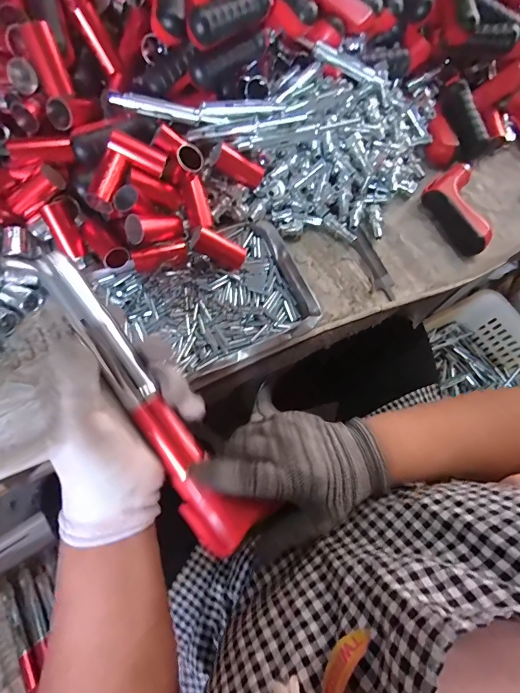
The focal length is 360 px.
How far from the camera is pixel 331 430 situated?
297 millimetres

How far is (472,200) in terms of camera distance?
51.8cm

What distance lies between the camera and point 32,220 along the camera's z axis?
1.413 ft

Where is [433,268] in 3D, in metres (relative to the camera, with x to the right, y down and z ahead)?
(0.230, -0.103, 0.475)

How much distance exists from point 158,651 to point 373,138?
0.60m

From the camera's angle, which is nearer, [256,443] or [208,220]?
[256,443]

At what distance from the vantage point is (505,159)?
557 mm

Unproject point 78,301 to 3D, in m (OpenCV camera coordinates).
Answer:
(-0.128, -0.032, 0.253)

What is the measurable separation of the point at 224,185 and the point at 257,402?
59.2 centimetres

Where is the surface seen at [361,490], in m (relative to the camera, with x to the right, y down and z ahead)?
(0.078, 0.111, 0.278)

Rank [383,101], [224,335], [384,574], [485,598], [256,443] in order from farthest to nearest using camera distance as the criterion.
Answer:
1. [383,101]
2. [224,335]
3. [256,443]
4. [384,574]
5. [485,598]

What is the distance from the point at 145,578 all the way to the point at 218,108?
1.601 feet

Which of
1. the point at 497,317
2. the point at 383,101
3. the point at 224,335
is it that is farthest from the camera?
the point at 497,317

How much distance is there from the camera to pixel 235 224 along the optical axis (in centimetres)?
45.8

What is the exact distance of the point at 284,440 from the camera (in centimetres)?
27.4

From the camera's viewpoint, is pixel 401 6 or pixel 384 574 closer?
pixel 384 574

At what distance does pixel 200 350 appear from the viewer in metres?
0.41

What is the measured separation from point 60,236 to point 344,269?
34.3 cm

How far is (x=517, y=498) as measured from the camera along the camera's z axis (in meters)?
0.24

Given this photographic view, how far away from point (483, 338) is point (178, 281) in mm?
827

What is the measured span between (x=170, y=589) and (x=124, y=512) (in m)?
0.29

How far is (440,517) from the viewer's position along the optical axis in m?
0.24

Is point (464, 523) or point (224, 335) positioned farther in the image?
point (224, 335)
